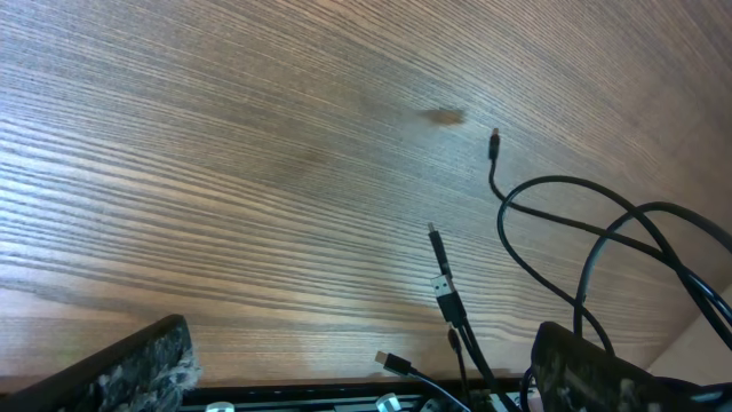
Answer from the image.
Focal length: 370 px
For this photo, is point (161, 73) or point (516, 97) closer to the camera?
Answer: The nearer one is point (161, 73).
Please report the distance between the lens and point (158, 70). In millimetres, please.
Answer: Roughly 221 millimeters from the viewpoint.
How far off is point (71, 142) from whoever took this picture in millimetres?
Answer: 224 millimeters, roughly.
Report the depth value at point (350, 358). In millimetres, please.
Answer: It's about 422 millimeters away.
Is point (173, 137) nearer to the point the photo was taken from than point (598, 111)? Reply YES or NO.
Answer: YES.
